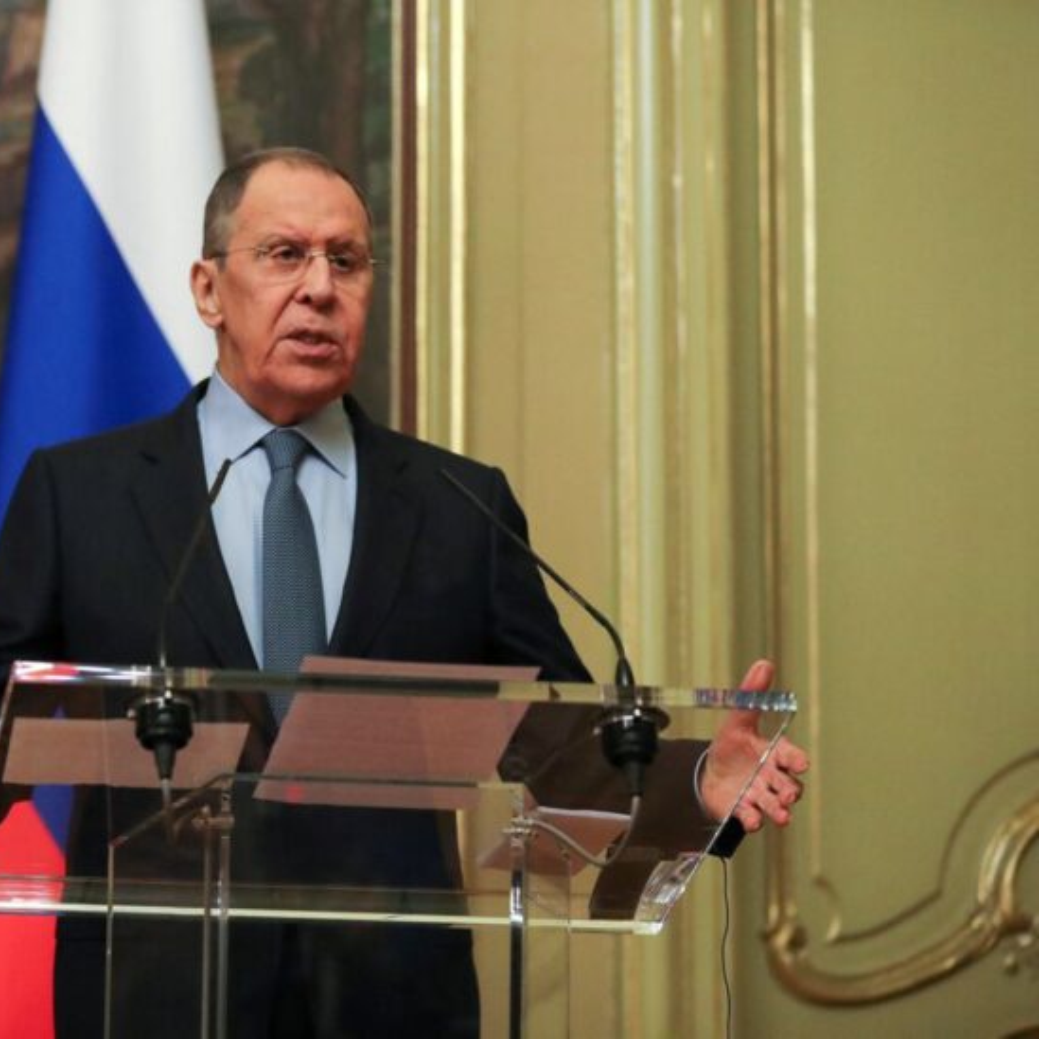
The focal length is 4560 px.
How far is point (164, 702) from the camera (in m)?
4.219
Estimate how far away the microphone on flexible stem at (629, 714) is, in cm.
438.3
